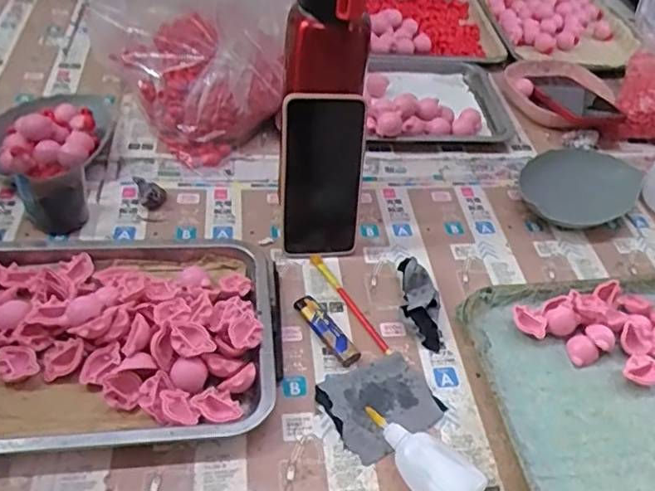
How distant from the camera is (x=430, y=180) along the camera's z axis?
71.6 cm

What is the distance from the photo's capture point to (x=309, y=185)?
1.876ft

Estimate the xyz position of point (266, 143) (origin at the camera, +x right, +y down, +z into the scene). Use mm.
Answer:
(-74, -123, 739)

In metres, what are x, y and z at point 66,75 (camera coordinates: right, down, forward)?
(-0.332, -0.218, 0.794)

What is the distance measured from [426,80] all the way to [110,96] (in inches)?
17.01

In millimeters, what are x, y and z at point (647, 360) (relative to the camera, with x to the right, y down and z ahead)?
(285, 103, 526)

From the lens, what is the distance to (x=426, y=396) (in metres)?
0.503

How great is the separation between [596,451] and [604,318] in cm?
12.9

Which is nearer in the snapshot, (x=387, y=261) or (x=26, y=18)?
(x=387, y=261)

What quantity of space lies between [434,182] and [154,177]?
31.9cm

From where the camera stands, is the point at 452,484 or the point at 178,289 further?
the point at 178,289

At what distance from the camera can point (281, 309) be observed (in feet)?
1.838

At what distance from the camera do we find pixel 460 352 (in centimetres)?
54.4

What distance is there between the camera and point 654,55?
769 mm

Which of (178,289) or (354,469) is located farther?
(178,289)

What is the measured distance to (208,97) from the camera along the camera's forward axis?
0.690 metres

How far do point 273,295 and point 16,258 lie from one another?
0.780 ft

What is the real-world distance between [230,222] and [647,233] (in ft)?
1.543

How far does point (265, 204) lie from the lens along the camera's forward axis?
0.661 m

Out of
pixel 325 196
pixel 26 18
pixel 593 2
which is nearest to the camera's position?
pixel 325 196

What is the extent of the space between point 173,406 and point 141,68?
1.322 feet

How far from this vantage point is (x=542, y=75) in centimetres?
87.7

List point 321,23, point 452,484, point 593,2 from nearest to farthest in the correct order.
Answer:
point 452,484, point 321,23, point 593,2
